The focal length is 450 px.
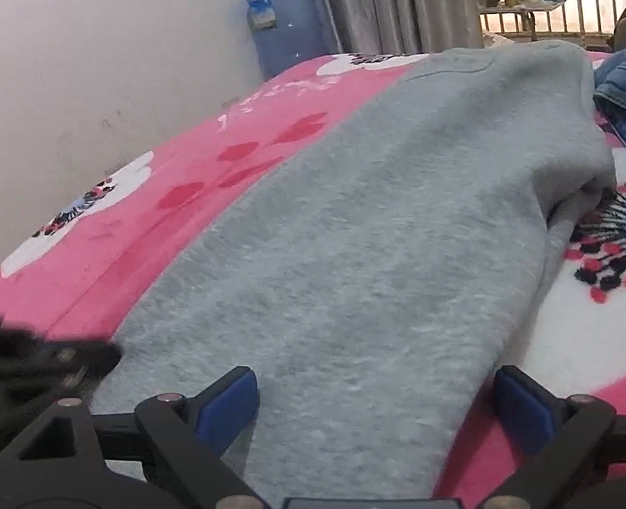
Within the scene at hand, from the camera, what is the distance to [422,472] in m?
0.099

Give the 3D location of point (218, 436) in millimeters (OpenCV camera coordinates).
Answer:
(-25, 46, 107)

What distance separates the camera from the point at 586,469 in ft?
0.212

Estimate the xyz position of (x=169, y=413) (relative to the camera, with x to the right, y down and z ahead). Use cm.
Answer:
(-3.2, 3.3, 9.0)

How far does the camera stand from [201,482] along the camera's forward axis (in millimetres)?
65

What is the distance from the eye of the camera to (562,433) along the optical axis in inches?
2.84

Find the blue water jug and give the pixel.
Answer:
(282,22)

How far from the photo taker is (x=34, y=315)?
258 mm

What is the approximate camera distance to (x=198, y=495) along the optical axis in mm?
62

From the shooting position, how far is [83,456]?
7.0 cm

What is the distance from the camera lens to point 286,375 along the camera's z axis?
138 mm

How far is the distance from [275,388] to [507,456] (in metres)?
0.072

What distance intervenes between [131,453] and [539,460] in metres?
0.083
